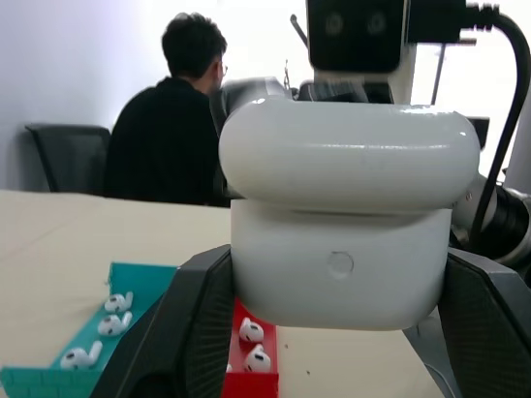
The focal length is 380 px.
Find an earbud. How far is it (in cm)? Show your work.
Location: (76, 358)
Opposite edges: (60, 364), (99, 352)
Apparent size = sqrt((99 - 60)^2 + (364 - 352)^2) = 41 px
Real size: about 2.5 cm
Distance from the camera = focal length * real size / apparent size = 380 * 2.5 / 41 = 23.2 cm
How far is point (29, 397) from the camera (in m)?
0.192
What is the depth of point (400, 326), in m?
0.088
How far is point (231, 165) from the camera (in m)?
0.076
